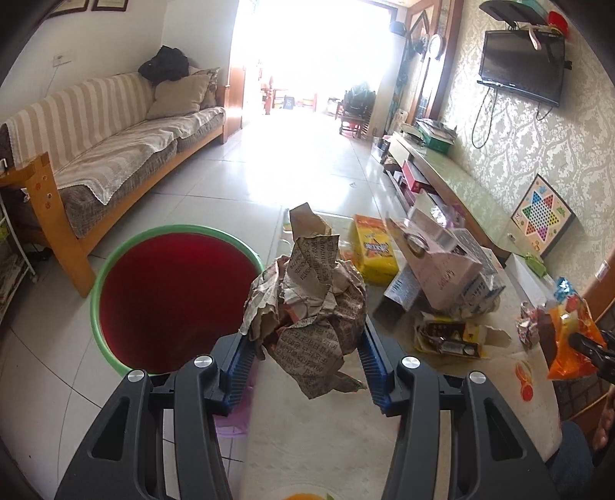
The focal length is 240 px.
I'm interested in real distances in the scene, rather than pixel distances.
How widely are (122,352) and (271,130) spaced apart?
2850mm

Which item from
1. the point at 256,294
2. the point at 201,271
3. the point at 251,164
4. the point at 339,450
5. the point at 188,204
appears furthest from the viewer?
the point at 251,164

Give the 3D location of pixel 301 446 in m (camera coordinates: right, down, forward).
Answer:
(-0.006, 0.177, 0.172)

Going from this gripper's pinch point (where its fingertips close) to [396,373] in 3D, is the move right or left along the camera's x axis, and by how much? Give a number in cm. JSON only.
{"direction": "right", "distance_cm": 3.1}

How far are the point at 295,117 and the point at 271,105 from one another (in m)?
0.493

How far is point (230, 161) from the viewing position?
5.505 ft

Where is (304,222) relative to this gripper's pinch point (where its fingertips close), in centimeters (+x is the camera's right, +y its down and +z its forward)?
(-0.2, -5.3, -1.2)

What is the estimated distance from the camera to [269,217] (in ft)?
3.904

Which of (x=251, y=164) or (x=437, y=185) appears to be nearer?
(x=437, y=185)

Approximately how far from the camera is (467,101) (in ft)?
3.809

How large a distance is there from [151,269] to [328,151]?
2.201m

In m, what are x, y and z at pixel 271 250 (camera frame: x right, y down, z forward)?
(-0.157, -0.036, 1.016)

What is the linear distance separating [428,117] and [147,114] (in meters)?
2.395

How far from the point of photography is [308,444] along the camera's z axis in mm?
175

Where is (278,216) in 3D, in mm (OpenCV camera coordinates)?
(-152, -221, 1209)

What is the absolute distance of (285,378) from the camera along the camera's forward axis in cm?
22.3

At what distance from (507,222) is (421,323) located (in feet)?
3.271

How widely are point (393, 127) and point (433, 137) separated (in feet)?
4.540

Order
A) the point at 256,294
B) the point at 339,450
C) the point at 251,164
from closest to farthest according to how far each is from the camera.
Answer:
the point at 256,294 < the point at 339,450 < the point at 251,164

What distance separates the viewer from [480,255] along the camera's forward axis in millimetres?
249

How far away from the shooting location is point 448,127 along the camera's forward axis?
1429 mm

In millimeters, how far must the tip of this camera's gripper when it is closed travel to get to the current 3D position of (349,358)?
153

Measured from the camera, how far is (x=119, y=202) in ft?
2.508

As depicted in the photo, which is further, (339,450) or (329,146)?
(329,146)

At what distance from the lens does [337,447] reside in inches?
6.88

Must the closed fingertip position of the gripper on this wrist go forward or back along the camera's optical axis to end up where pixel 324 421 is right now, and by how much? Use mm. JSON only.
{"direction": "forward", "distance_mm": 64}

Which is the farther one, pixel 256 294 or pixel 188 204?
pixel 188 204
